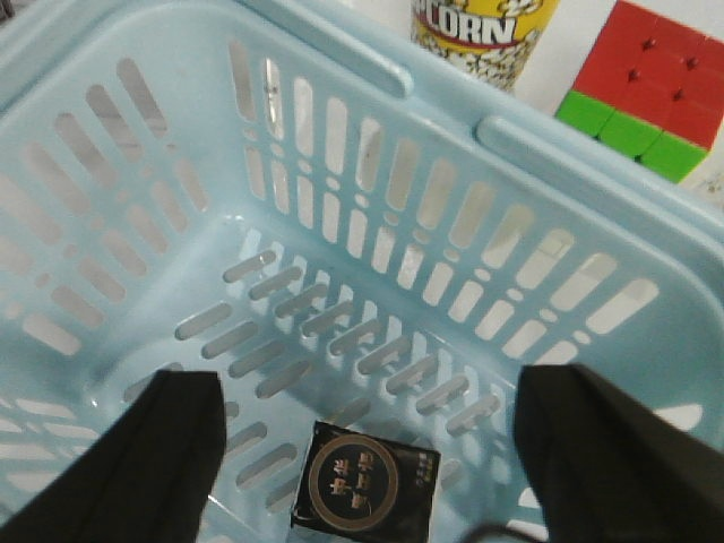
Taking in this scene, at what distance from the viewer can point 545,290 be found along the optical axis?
10.50 inches

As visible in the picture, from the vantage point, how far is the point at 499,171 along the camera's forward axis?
22.6 centimetres

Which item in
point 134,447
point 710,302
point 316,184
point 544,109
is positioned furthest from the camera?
point 544,109

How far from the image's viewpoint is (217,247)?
1.250ft

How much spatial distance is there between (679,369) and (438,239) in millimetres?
120

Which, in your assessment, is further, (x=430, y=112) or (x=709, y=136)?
(x=709, y=136)

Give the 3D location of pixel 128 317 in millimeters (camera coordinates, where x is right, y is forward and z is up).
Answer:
(-144, 350, -37)

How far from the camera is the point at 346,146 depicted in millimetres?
271

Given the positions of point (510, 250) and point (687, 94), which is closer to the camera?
point (510, 250)

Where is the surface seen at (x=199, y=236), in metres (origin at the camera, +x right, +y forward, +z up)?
(-0.107, 0.374, 0.014)

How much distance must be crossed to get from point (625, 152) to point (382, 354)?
7.93 inches

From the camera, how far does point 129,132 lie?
0.921 ft

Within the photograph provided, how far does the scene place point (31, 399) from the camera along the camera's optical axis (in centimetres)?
27.6

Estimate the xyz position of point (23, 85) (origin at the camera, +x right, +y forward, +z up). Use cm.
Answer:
(-13.1, 21.9, 6.7)

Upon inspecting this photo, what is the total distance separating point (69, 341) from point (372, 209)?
0.18 metres

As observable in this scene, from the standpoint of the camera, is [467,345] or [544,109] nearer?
[467,345]

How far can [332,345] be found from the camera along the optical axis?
1.173ft

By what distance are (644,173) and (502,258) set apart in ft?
0.26

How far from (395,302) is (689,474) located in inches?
11.57

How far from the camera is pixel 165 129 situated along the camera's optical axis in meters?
0.29

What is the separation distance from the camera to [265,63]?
0.26 meters

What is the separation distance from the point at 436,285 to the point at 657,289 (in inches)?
5.04

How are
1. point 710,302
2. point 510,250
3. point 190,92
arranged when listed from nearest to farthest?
point 710,302
point 510,250
point 190,92
